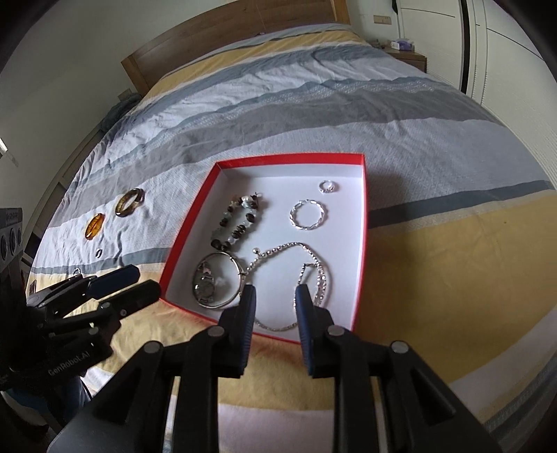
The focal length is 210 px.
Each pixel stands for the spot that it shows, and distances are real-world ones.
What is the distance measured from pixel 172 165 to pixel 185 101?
20.55 inches

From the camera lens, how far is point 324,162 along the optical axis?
0.245 meters

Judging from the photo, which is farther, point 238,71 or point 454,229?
point 238,71

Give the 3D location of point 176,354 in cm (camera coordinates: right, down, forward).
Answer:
(-3.9, 4.7, 6.7)

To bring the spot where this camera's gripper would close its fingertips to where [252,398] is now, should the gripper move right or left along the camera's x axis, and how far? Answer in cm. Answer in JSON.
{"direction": "left", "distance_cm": 2.2}

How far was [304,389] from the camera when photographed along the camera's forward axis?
0.147 metres

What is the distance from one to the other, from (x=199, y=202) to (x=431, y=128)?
0.404m

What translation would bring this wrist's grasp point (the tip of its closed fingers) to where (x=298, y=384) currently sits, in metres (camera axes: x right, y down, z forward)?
(0.018, 0.092, 0.021)

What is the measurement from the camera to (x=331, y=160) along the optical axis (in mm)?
240

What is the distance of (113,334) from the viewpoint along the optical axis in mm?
95

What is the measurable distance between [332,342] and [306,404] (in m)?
0.124

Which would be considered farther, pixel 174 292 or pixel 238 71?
pixel 238 71

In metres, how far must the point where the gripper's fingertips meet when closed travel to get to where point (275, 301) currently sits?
0.082

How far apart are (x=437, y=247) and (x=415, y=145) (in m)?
0.176

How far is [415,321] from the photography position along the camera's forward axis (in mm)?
151

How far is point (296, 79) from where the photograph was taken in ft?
1.676

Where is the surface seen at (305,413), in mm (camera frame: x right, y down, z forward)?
(25, 153, 135)

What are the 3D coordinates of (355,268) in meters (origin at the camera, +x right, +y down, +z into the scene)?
(0.078, 0.033, 0.198)

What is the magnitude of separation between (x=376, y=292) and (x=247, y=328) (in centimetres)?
14.1

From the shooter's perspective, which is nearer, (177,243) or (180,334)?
(180,334)

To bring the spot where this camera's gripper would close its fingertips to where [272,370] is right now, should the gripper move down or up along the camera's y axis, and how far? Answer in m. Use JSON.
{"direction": "down", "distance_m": 0.083}

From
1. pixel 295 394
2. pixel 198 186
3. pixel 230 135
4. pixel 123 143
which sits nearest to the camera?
pixel 295 394

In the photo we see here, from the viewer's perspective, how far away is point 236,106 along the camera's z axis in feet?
1.592

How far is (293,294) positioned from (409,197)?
6.91 inches

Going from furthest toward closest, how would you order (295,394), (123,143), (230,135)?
(123,143)
(230,135)
(295,394)

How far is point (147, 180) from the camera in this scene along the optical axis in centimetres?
39.6

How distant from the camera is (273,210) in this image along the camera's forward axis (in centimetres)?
26.2
